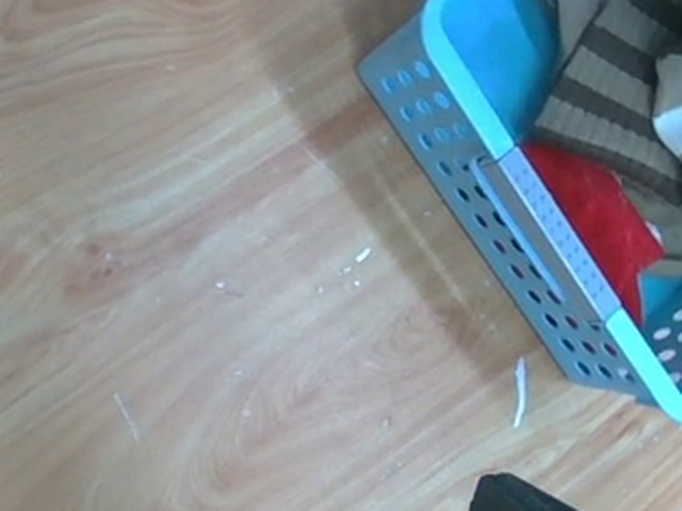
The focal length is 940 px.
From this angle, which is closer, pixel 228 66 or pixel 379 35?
pixel 228 66

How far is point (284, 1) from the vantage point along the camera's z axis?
43.3 cm

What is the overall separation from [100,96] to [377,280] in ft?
0.49

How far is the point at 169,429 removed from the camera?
0.40m

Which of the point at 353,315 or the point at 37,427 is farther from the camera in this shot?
the point at 353,315

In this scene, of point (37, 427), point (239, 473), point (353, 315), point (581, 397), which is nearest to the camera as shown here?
point (37, 427)

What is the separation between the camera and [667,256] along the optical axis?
0.48 metres

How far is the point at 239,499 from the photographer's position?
410 mm

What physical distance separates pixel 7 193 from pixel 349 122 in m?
0.16

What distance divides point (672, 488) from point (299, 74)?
28.8cm

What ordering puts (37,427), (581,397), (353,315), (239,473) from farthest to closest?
(581,397)
(353,315)
(239,473)
(37,427)

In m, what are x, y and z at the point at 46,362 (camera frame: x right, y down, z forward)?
(-0.124, 0.045, 0.379)

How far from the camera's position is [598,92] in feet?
1.49

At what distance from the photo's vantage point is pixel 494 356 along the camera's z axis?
467 mm

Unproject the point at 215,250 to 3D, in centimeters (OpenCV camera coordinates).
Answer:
(-5.6, -0.2, 41.3)

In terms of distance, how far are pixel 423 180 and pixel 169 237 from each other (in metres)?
0.13

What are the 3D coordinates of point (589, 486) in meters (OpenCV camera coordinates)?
(0.125, 0.118, 0.486)

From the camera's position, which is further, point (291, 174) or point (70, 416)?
point (291, 174)

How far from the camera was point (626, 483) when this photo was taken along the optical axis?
0.49 meters

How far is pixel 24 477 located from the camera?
37.2 cm

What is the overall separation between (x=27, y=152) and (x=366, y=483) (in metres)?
0.21

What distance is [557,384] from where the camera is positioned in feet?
1.58

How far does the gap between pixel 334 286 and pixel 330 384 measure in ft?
0.15
